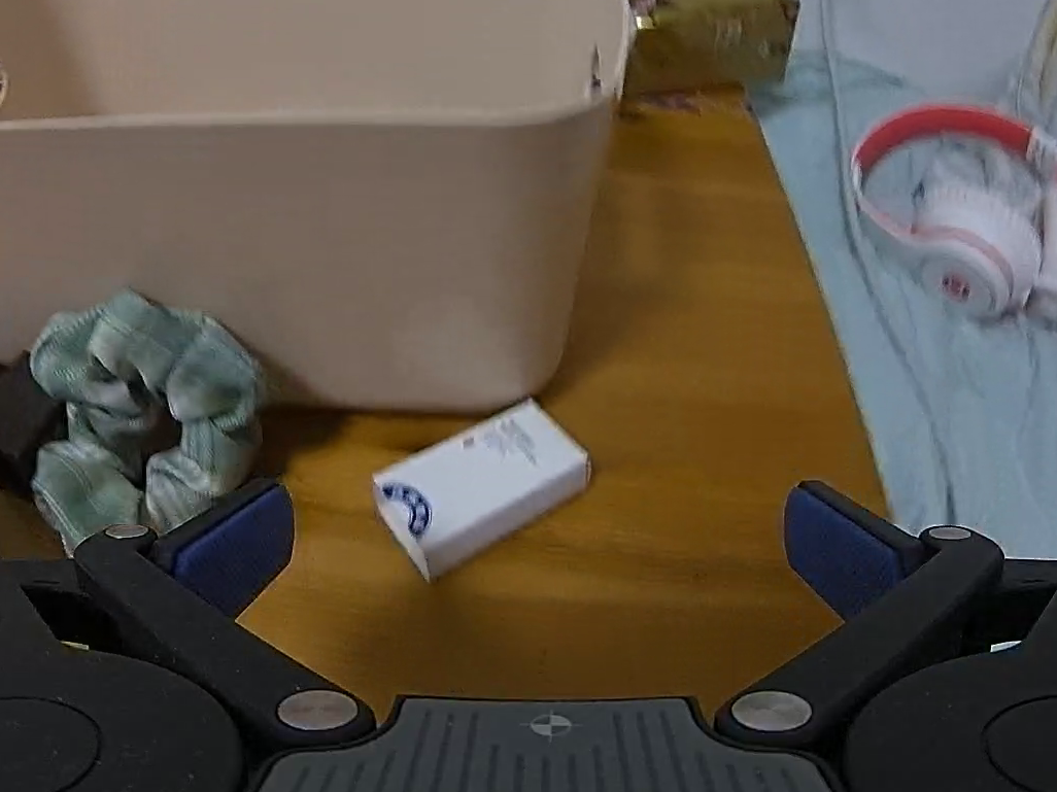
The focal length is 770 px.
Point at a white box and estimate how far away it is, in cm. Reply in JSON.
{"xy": [485, 487], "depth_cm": 21.8}
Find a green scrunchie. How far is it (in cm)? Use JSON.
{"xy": [145, 410], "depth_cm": 20.5}
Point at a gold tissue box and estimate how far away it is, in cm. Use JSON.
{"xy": [712, 29], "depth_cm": 44.1}
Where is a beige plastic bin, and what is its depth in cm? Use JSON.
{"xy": [228, 204], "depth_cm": 17.9}
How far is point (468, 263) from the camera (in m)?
0.20
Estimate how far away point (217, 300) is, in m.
0.20
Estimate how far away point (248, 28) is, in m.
0.34
